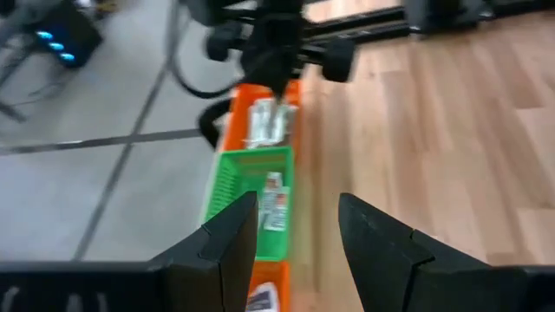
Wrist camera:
how far left right up down to get on the orange basket at (270, 272)
I need it in centimetres. A rough figure will do. left: 2cm, then down: 18cm
How far in front of the end effector tip, along its axis, is the orange basket at (270, 272), in centimetres? A rough figure will do. roughly 16cm
Where is the green basket at (245, 165) left-right relative to the gripper fingers, and how far, in centimetres? A rough figure will do. left: 6cm
Tell me the along-axis distance from the gripper's tips to the green basket at (245, 165). I need it in centimetres. A rough figure will do. roughly 30cm
